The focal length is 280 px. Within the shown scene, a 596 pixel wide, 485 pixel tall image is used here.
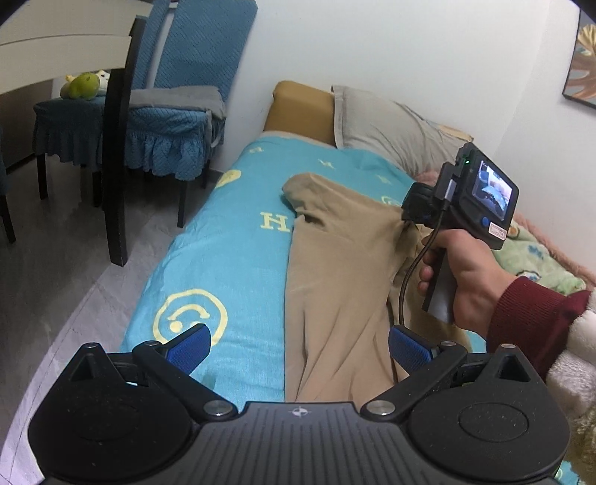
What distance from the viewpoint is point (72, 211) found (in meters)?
0.80

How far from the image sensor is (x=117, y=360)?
0.260 ft

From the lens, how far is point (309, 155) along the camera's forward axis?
0.74 metres

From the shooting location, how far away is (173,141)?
751 mm

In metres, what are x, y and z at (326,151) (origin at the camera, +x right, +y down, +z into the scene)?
(0.080, -0.339, 0.815)

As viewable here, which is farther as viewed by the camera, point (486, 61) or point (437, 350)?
point (486, 61)

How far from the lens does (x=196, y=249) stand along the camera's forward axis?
1.068 ft

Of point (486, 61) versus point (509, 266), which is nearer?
point (509, 266)

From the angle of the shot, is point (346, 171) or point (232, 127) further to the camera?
point (232, 127)

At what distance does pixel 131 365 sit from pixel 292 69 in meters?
1.21

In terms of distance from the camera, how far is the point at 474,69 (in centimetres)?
87.0

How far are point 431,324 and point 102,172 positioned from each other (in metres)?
0.76

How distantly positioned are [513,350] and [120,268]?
2.941 feet

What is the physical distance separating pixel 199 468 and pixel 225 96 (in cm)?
124.3

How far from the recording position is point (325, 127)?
943 millimetres

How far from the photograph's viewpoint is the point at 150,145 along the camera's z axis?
745mm

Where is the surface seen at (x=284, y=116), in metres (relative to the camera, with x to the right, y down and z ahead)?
(-0.061, -0.542, 0.942)

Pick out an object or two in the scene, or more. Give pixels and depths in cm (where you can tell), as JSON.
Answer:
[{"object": "turquoise bedspread", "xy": [223, 239], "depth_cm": 34.8}, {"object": "dark red sleeve", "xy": [529, 318]}]
